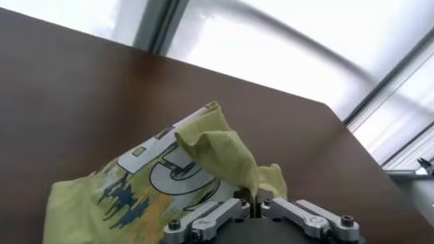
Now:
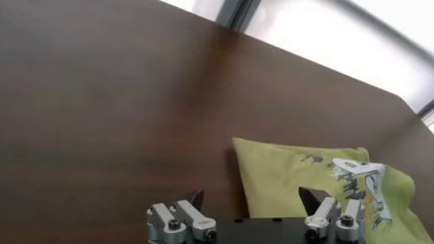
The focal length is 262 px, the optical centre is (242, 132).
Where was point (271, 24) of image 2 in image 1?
[194, 45]
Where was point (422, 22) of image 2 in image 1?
[337, 36]
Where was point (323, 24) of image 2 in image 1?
[246, 42]
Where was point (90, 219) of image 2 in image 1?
out of view
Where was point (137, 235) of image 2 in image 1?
out of view
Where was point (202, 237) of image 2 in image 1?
on the gripper
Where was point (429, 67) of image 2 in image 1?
[351, 75]
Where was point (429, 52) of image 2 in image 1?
[349, 62]
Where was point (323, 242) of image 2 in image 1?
on the gripper
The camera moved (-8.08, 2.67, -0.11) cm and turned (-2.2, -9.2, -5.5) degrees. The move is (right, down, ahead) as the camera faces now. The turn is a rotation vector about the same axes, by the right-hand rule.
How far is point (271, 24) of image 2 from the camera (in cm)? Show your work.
Same point in image 1: (194, 45)
Lens distortion: small
Without the rotation = (194, 45) rotated by (2.2, 9.2, 5.5) degrees = (245, 33)
Parallax in x = 245 - 271 = -26 px
Pixels from centre = 245 - 242 = 3 px
Depth = (focal length · move right - pixels from centre · move ahead) / parallax = (262 · (-8.08) - 3 · (-0.11)) / (-26) = (-2116.96 - (-0.33)) / (-26) = -2116.63 / (-26) = 81.4 cm
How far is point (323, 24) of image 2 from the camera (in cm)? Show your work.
Same point in image 1: (246, 42)
Lens distortion: small
Without the rotation = (246, 42) rotated by (2.2, 9.2, 5.5) degrees = (298, 32)
Parallax in x = 298 - 323 = -25 px
Pixels from centre = 298 - 242 = 56 px
Depth = (focal length · move right - pixels from centre · move ahead) / parallax = (262 · (-8.08) - 56 · (-0.11)) / (-25) = (-2116.96 - (-6.16)) / (-25) = -2110.8 / (-25) = 84.4 cm
